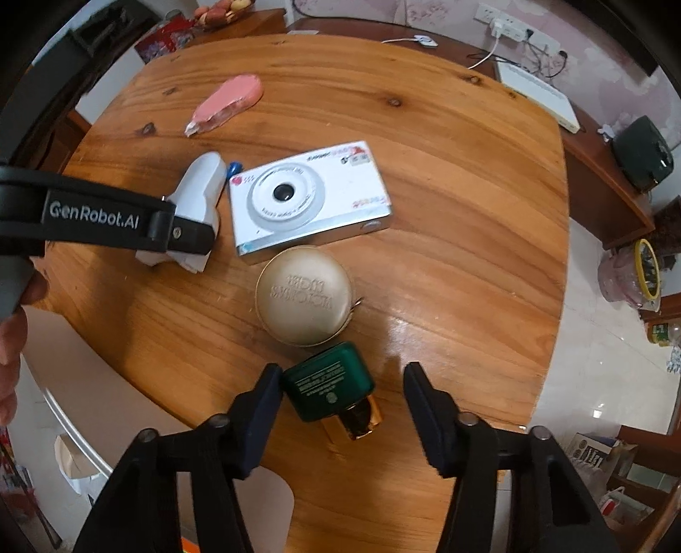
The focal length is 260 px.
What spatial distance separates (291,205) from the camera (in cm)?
12.8

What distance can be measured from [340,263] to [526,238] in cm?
13.0

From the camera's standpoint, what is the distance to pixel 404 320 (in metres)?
0.141

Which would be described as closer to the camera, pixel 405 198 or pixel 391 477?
pixel 391 477

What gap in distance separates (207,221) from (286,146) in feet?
0.253

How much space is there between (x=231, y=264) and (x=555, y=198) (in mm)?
248

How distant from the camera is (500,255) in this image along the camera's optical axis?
14.5 cm

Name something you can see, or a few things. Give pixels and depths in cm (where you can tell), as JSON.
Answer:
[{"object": "gold cap", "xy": [359, 418], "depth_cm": 10.9}, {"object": "gold round case", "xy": [304, 298], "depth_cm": 12.7}, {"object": "dark green box", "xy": [643, 153]}, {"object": "white box", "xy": [541, 98]}, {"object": "dispenser", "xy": [200, 187], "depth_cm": 13.6}]

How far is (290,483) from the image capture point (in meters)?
0.129

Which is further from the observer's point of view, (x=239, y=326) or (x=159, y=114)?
(x=159, y=114)

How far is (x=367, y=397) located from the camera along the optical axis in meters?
0.111

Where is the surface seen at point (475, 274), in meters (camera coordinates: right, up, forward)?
(0.078, 0.016, 0.144)

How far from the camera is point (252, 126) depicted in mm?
164

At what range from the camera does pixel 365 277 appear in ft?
0.476

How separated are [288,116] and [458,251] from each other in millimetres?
160

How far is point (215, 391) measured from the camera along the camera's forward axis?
0.138 meters

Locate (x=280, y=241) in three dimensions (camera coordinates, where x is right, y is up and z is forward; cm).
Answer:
(-3.3, 3.0, 12.9)

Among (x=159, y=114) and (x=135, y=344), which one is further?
(x=159, y=114)
